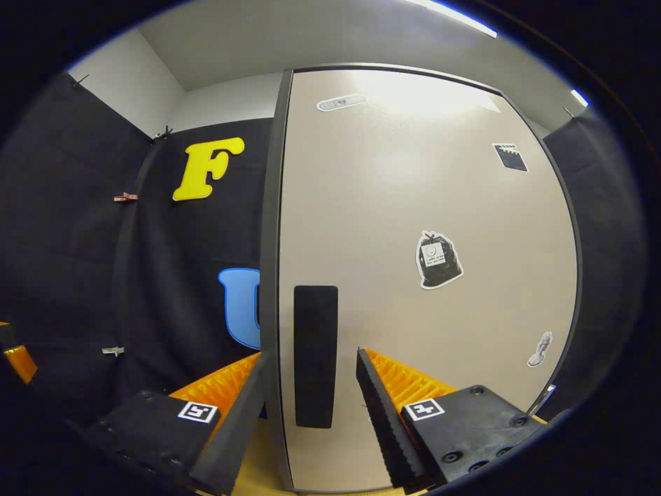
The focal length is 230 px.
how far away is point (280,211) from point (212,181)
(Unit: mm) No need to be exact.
693
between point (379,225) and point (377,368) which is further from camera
point (379,225)
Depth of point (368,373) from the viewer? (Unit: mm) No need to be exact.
101
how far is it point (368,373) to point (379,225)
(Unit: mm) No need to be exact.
125
